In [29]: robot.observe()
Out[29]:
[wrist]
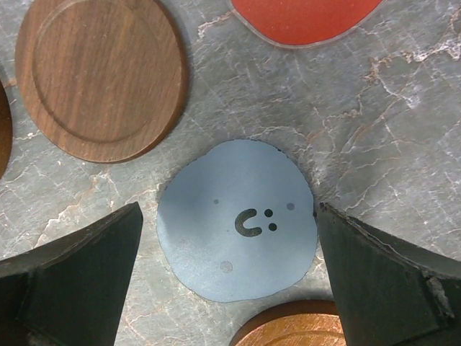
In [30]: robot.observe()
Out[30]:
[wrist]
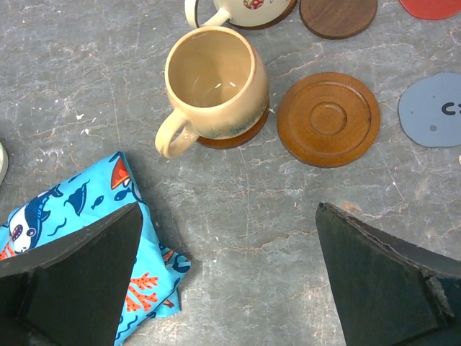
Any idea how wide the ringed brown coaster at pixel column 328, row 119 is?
around 0.108 meters
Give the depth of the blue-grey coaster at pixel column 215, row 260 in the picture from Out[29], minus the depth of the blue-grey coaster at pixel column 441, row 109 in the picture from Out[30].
-0.162 meters
